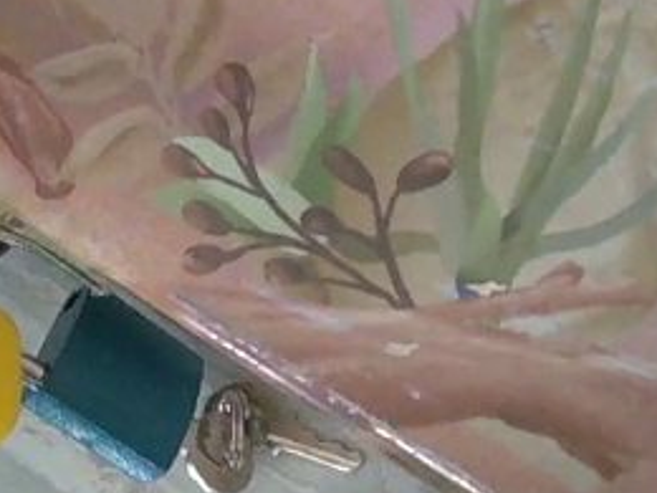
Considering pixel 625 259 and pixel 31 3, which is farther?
pixel 31 3

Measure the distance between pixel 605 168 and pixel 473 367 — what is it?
0.018 metres

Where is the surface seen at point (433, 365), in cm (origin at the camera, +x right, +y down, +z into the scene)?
(0.8, 0.9, 7.8)

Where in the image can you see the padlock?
(114, 385)

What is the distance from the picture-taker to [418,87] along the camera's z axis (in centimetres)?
8.6

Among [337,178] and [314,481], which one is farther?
[314,481]

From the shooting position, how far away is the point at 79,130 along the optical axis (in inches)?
3.79

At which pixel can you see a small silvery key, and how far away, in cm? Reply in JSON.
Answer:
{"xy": [271, 438], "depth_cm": 17.0}

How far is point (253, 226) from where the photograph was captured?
0.087 m

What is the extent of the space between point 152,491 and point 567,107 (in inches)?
4.76

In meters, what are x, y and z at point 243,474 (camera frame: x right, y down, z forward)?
(-0.015, 0.040, 0.169)

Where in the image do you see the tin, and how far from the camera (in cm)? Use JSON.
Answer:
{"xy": [607, 112], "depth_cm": 8.0}

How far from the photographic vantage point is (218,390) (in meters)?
0.168

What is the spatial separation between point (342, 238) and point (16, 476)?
128 mm

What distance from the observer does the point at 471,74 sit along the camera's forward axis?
85mm

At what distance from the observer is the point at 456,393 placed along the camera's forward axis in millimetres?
76

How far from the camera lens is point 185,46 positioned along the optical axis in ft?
0.313

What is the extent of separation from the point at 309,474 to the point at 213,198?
89 mm

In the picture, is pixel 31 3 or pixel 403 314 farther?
pixel 31 3

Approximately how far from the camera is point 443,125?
3.31 inches
